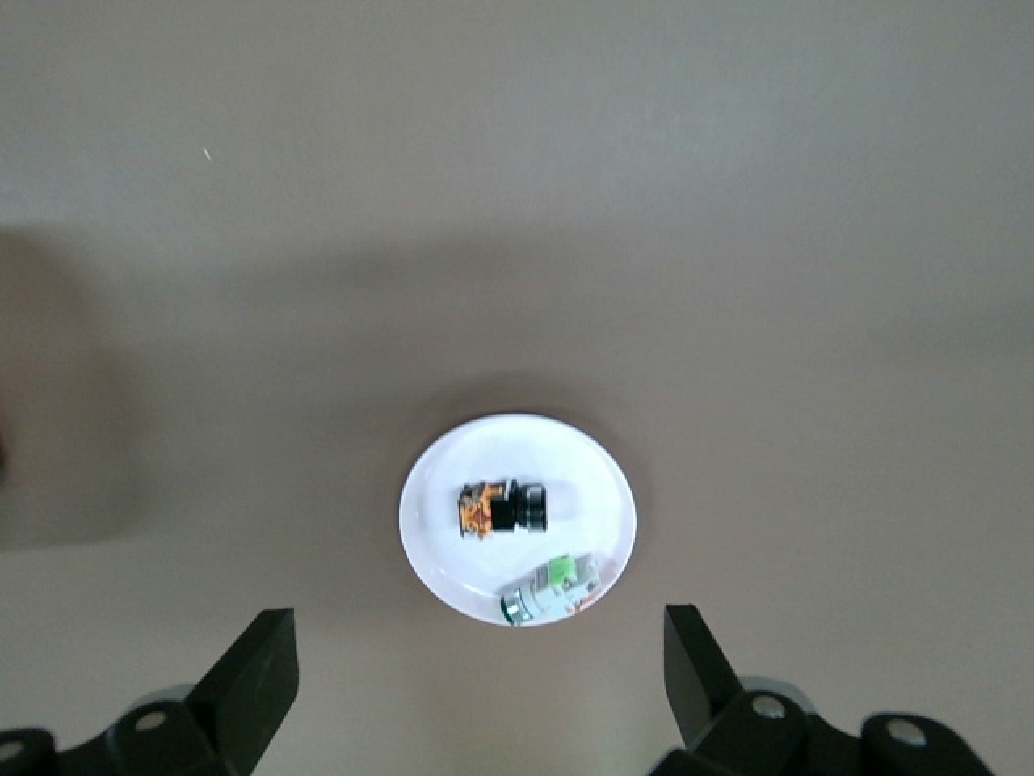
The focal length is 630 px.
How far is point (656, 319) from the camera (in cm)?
45.2
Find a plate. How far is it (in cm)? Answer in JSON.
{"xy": [525, 448], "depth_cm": 48.0}
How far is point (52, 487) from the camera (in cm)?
50.7
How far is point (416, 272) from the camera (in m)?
0.45
